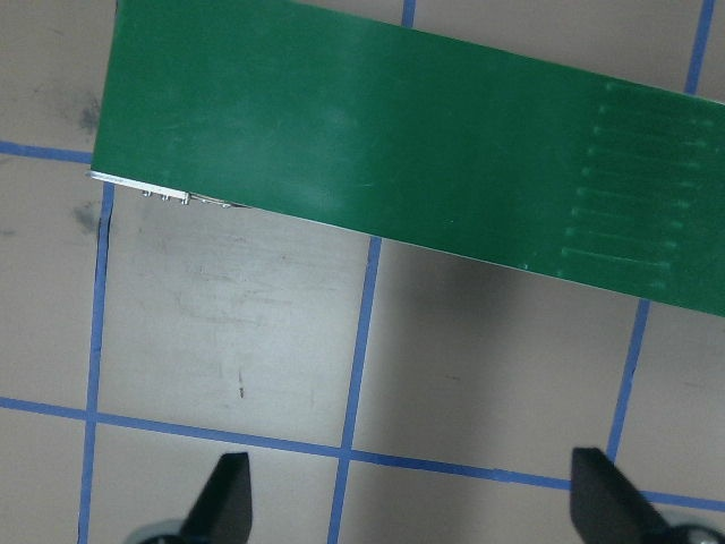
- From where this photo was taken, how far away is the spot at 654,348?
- 46.9 centimetres
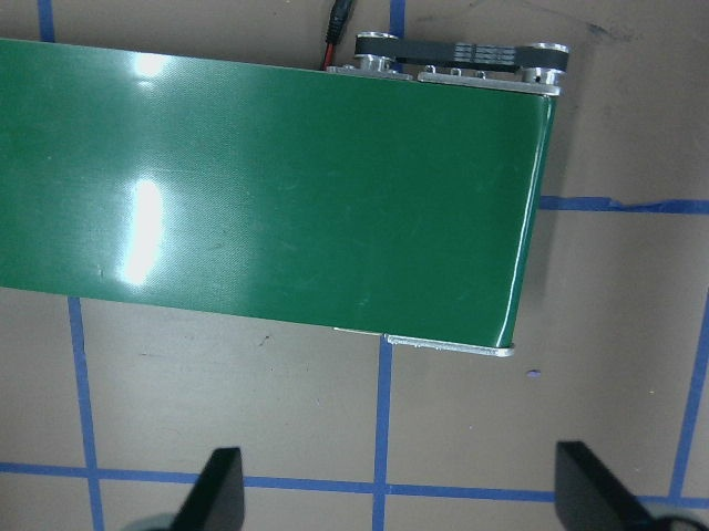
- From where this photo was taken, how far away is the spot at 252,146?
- 30.0 centimetres
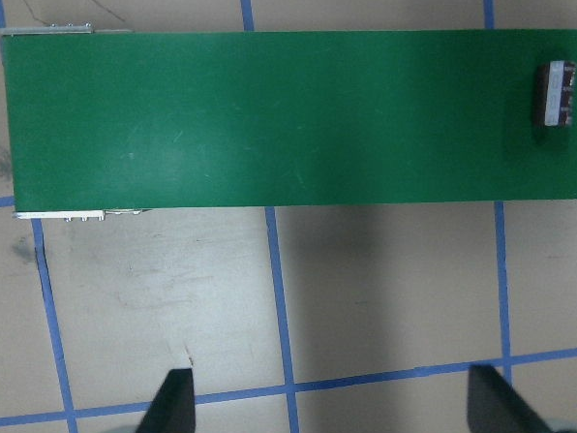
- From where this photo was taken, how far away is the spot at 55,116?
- 38.4 centimetres
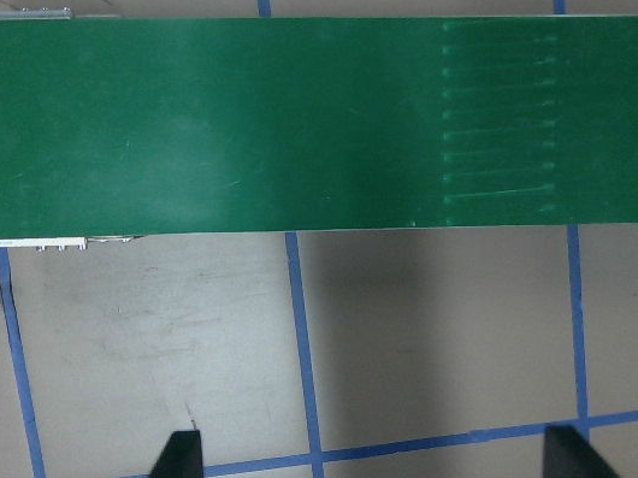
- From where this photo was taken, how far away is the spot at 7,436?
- 48.7 centimetres
